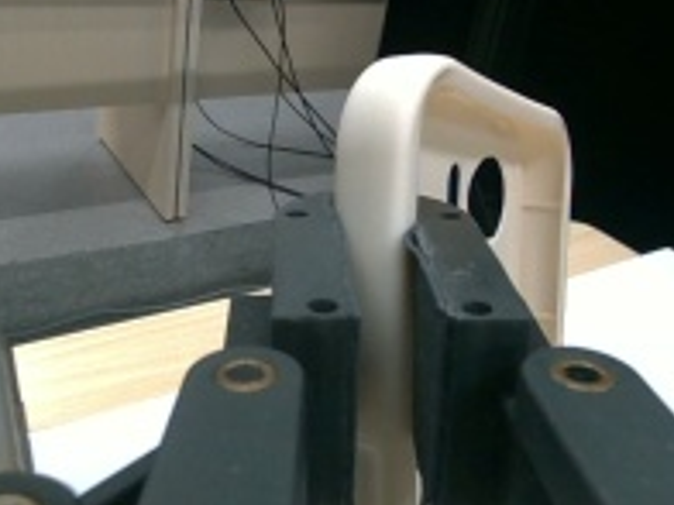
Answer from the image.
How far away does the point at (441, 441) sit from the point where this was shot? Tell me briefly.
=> 8.4 cm from the camera.
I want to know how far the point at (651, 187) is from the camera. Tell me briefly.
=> About 129.4 cm from the camera.
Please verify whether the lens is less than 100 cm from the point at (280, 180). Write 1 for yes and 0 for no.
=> 0
